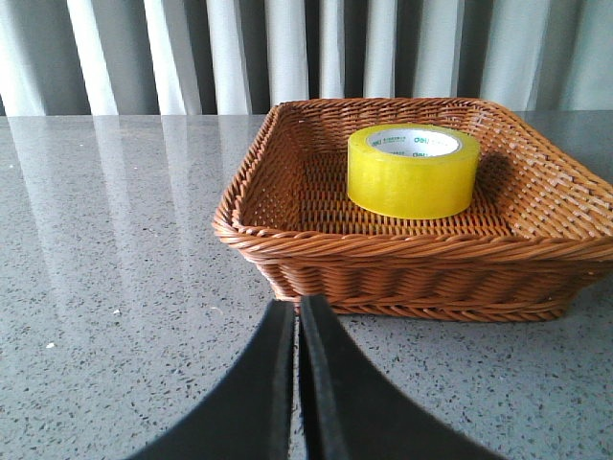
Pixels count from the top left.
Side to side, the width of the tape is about 11 cm.
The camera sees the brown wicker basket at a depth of 27 cm.
